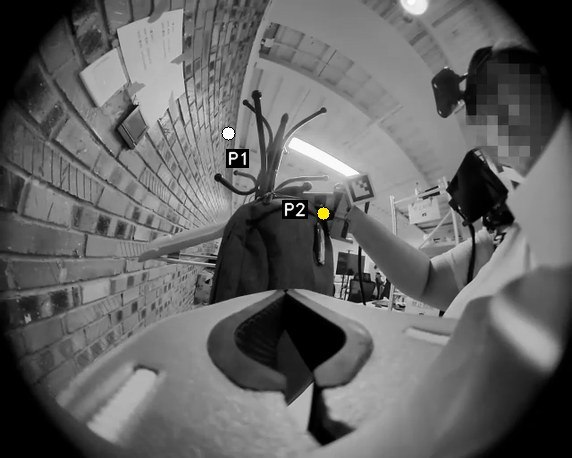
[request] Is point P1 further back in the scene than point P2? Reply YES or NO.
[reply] YES
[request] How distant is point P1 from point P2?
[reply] It comes to 1.36 meters.
